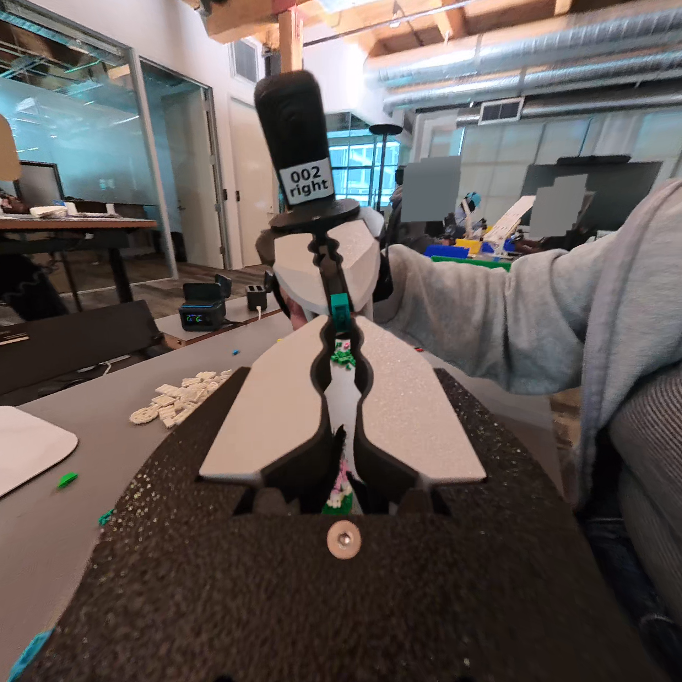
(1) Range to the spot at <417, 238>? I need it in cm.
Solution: Depth: 217.7 cm.
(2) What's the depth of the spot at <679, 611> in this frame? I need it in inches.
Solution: It's about 9.6 in away.
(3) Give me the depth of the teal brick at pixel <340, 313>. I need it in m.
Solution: The depth is 0.136 m.
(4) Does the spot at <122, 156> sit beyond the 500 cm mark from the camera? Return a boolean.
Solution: false
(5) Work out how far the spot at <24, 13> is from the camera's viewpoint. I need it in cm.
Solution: 240.6 cm or so.
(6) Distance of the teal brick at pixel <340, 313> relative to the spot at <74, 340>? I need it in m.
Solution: It comes to 0.559 m.
